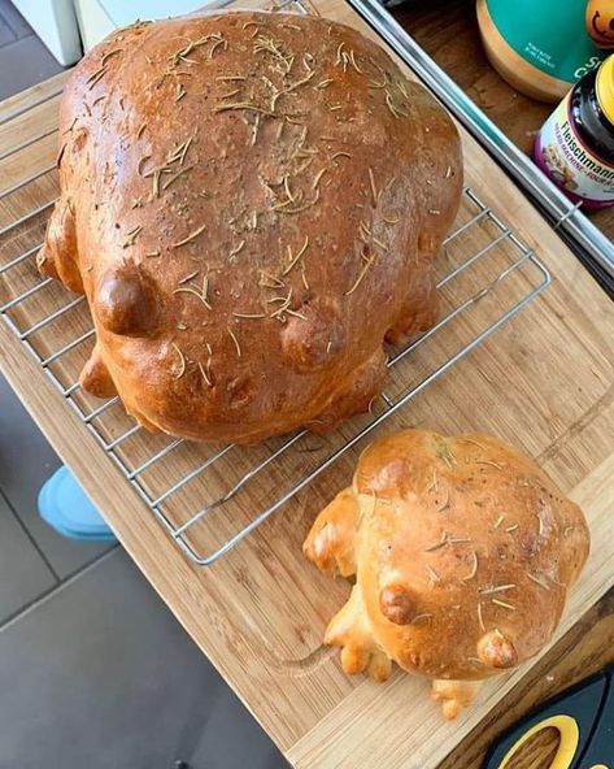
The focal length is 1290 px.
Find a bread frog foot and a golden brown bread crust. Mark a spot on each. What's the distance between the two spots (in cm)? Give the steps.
Bread frog foot: pixel (357, 641), depth ≈ 82.7 cm
Golden brown bread crust: pixel (249, 218), depth ≈ 77.2 cm
Gap in the image plane ≈ 27.1 cm
Depth gap = 82.7 − 77.2 = 5.5 cm
Total distance = √(gap in the image plane² + depth gap²) = √(27.1² + 5.5²) = 27.7 cm
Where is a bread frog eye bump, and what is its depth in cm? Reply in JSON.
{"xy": [126, 303], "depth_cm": 75.4}
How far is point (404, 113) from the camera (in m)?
0.832
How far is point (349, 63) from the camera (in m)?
0.822
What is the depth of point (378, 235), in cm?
79.9
